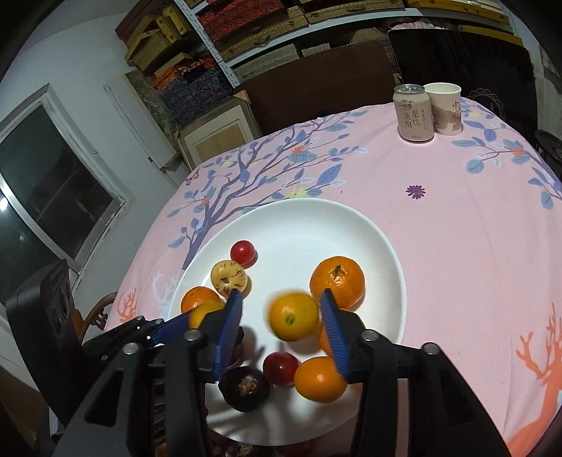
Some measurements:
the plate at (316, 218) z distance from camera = 0.239 m
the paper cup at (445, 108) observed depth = 0.222 m
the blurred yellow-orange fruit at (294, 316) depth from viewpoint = 0.140 m
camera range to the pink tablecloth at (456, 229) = 0.173 m
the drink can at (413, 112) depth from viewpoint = 0.244 m
